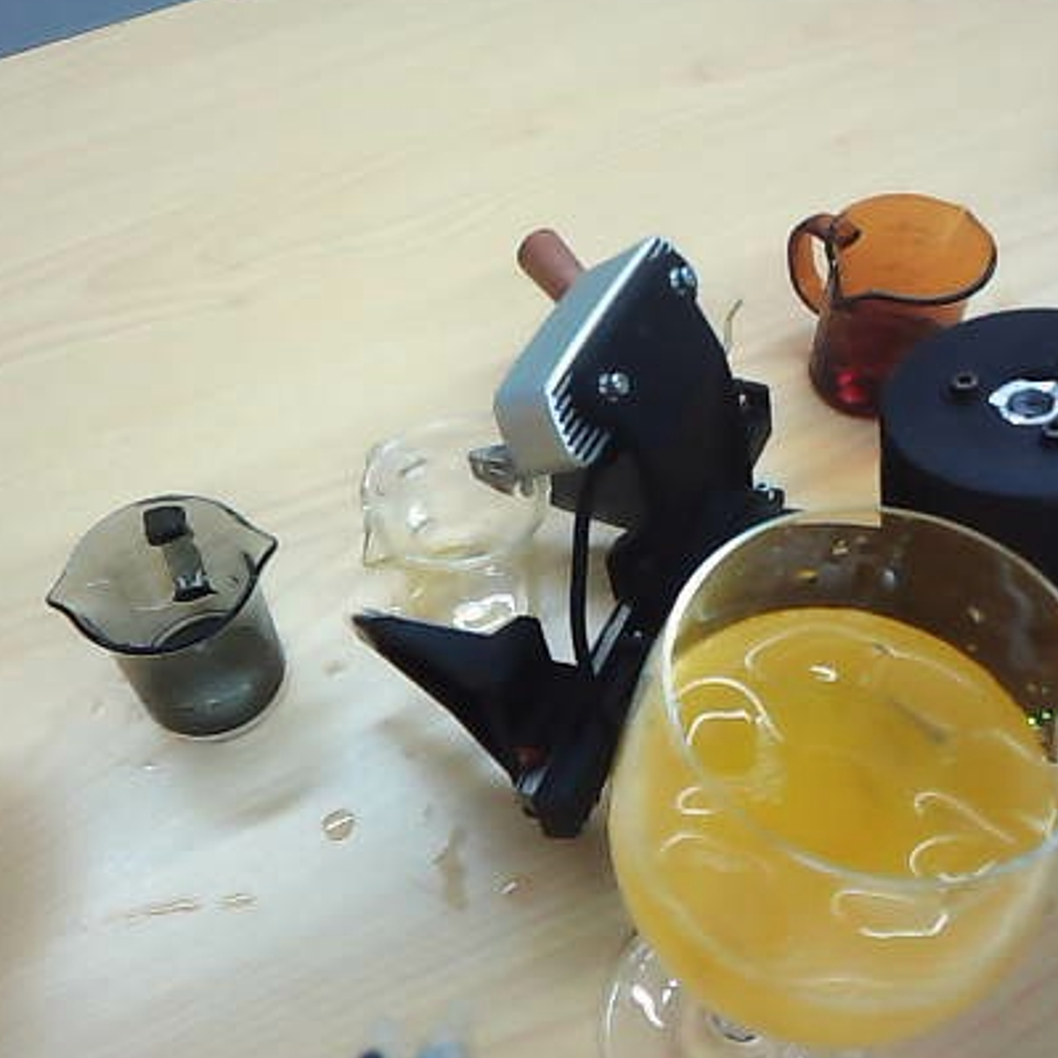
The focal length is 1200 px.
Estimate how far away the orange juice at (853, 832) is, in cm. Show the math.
Actual size: about 7.0 cm
Opposite edges: (616, 765), (1039, 886)
Size in pixels = sqrt((1039 - 616)^2 + (886 - 765)^2) = 440 px
Depth = focal length * actual size / size in pixels = 1200 * 7.0 / 440 = 19.1 cm
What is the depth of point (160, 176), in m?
0.566
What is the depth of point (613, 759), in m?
0.327
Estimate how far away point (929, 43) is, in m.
0.596
